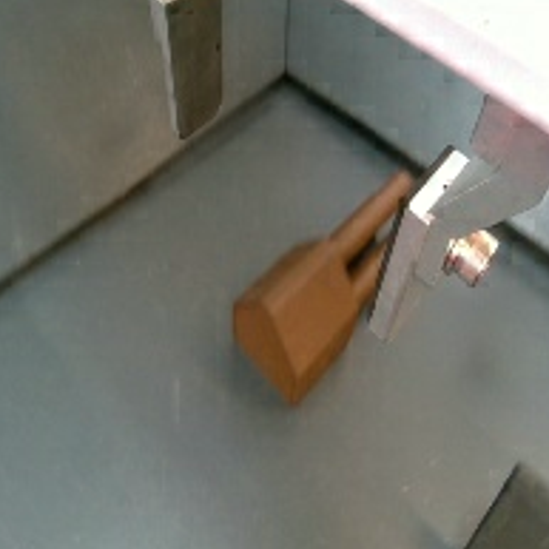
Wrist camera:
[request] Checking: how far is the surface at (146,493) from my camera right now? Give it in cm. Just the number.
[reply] 17.0
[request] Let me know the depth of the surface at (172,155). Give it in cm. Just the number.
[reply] 26.1
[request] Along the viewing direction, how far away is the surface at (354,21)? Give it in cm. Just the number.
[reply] 29.4
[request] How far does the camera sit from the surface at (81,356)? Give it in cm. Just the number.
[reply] 19.8
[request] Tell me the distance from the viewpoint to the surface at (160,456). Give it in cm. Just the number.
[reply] 17.8
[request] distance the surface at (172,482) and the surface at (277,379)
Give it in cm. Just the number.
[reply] 5.3
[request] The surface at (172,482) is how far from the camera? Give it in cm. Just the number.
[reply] 17.3
